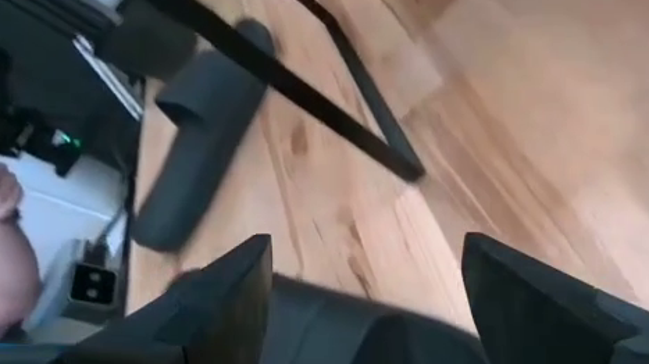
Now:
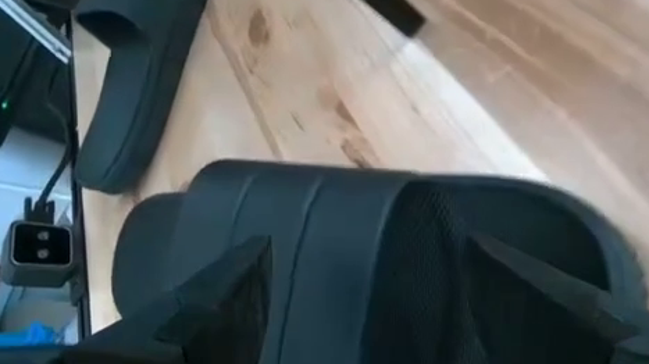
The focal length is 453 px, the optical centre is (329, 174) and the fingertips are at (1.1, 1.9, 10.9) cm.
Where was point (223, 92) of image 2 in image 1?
[263, 185]
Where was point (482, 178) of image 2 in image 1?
[444, 324]
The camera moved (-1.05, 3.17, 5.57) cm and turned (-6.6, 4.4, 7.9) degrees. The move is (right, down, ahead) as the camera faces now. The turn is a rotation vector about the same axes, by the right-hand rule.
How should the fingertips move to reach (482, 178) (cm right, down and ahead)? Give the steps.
Match in image 1: (444, 324)
Lens distortion: small
Without the rotation = (444, 324) rotated by (6.6, -4.4, -7.9) degrees = (420, 252)
Parallax in y = 252 − 178 = 74 px
Pixels from centre = 252 − 174 = 78 px
Depth = (focal length × move down − pixels from centre × move ahead) ÷ parallax = (453 × 3.17 − 78 × 5.57) ÷ 74 = (1436.01 − 434.46) ÷ 74 = 1001.55 ÷ 74 = 13.5 cm
Right of the camera = (x − centre x) × depth ÷ focal length = (482 − 329) × 13.5 ÷ 453 = 4.6 cm
Down from the camera = (y − centre y) × depth ÷ focal length = (178 − 174) × 13.5 ÷ 453 = 0.1 cm
Offset = (right, down, depth) − fingertips = (4.6, 0.1, 13.5) − (1.1, 1.9, 10.9) = (3.5, -1.8, 2.6) cm
If I closed now, would that point be between the fingertips? no
